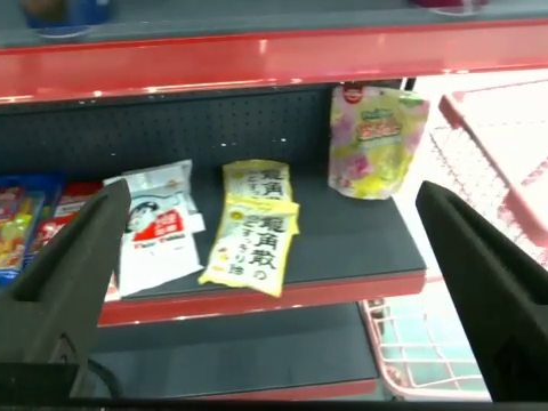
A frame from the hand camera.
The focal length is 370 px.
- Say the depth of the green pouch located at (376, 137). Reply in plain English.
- The green pouch located at (376, 137) lies at roughly 68.7 cm from the camera.
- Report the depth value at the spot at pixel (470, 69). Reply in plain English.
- The depth of the spot at pixel (470, 69) is 33.7 cm.
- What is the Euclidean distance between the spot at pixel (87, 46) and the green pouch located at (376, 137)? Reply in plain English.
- Between the spot at pixel (87, 46) and the green pouch located at (376, 137), the distance is 52.3 cm.
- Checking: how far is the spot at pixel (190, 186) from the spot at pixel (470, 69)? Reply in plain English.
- As the crow flies, the spot at pixel (190, 186) to the spot at pixel (470, 69) is 53.4 cm.
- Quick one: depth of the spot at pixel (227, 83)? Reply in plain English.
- The spot at pixel (227, 83) lies at roughly 30.8 cm from the camera.
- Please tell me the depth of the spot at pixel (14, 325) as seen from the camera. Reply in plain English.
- The camera is separated from the spot at pixel (14, 325) by 6.5 cm.
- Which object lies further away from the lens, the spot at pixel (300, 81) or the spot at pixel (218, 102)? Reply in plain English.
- Of the spot at pixel (300, 81) and the spot at pixel (218, 102), the one sitting further away is the spot at pixel (218, 102).
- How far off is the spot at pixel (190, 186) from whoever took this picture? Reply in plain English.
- The camera's distance to the spot at pixel (190, 186) comes out to 74.2 cm.
